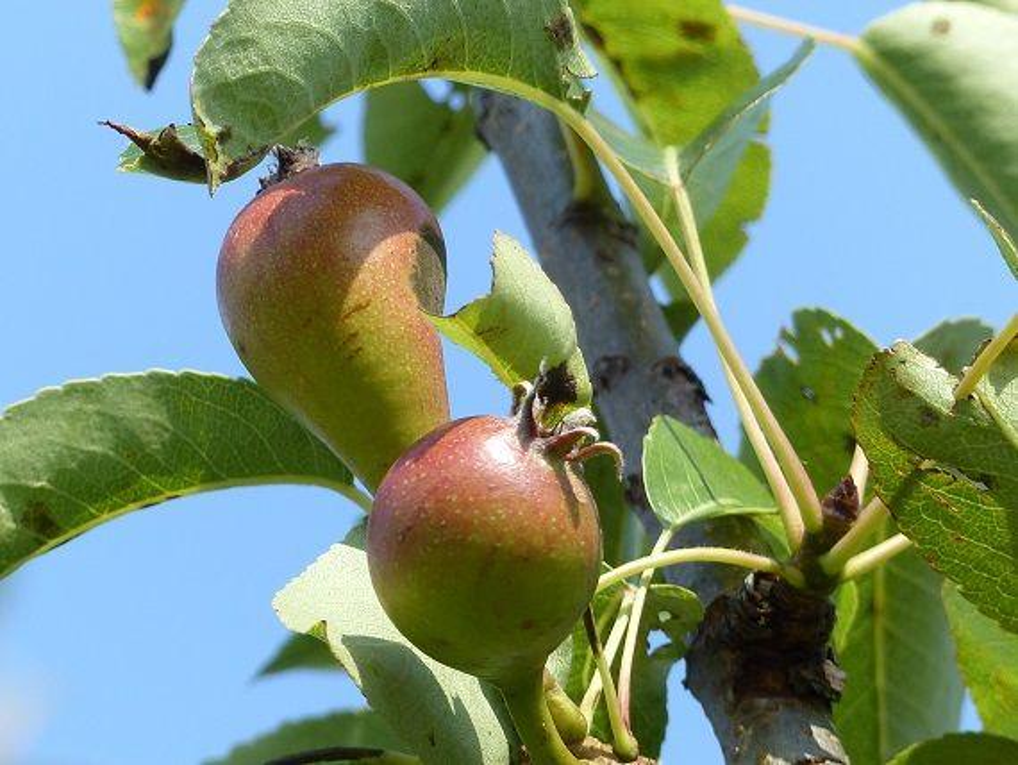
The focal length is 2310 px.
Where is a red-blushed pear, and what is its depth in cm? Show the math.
Location: (340, 308)
Endpoints: (304, 172), (375, 487)
Apparent size = sqrt((375 - 304)^2 + (487 - 172)^2) = 323 px
Real size: about 4.4 cm
Distance = focal length * real size / apparent size = 2310 * 4.4 / 323 = 31.5 cm
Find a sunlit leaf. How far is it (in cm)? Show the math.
Location: (947, 467)
Endpoints: (904, 345), (1008, 628)
Apparent size = sqrt((1008 - 904)^2 + (628 - 345)^2) = 302 px
Real size: about 4.3 cm
Distance = focal length * real size / apparent size = 2310 * 4.3 / 302 = 32.9 cm
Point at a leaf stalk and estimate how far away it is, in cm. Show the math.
Location: (702, 558)
Endpoints: (602, 574), (797, 569)
Apparent size = sqrt((797 - 602)^2 + (574 - 569)^2) = 195 px
Real size: about 3.0 cm
Distance = focal length * real size / apparent size = 2310 * 3.0 / 195 = 35.5 cm
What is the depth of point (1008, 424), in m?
0.324
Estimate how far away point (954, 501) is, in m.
0.330
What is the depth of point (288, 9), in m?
0.320
